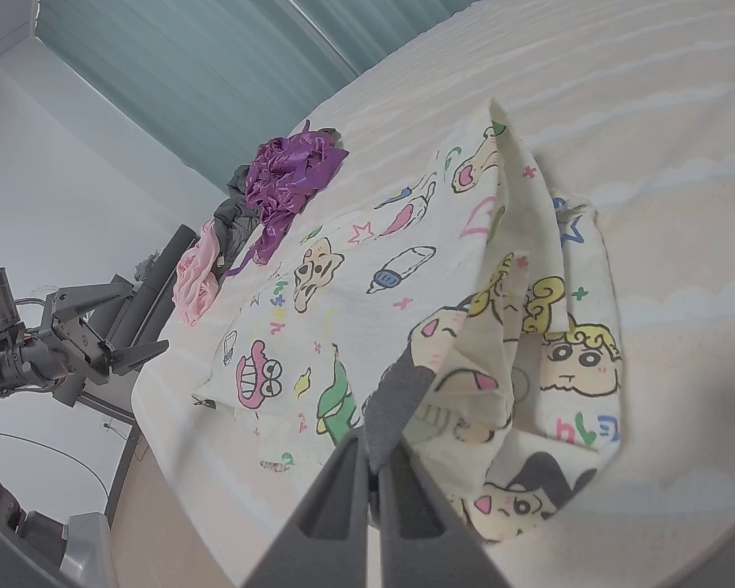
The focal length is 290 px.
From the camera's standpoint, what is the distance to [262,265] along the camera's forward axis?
17.44 inches

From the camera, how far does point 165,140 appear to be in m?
1.845

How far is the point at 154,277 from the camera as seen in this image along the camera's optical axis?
186.8cm

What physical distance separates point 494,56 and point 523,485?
0.493 meters

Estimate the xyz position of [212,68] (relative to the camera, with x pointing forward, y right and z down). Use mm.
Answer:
(1306, -939, -1352)

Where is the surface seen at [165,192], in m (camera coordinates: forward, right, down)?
(1.948, -1.648, -0.809)

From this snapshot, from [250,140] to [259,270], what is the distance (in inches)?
70.38

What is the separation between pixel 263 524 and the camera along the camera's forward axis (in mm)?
165

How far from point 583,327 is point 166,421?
1.755 feet

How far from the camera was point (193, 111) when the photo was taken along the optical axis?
158.7 cm

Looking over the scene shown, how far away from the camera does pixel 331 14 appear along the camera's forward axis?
3.297 feet

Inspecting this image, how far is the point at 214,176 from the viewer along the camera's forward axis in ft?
6.983

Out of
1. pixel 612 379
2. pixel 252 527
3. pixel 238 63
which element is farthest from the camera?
pixel 238 63

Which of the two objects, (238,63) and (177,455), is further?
(238,63)

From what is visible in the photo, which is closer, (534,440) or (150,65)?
(534,440)

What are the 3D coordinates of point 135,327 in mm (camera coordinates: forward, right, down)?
(1733, -1687, 261)

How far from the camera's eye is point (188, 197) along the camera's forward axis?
2087mm

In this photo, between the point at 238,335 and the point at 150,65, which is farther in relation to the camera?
the point at 150,65

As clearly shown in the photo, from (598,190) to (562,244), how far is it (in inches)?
1.90

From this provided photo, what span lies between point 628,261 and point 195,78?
2.212 metres

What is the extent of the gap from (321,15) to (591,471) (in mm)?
1708

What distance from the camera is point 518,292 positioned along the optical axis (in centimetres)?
11.5

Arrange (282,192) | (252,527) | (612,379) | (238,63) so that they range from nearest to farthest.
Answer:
1. (612,379)
2. (252,527)
3. (282,192)
4. (238,63)
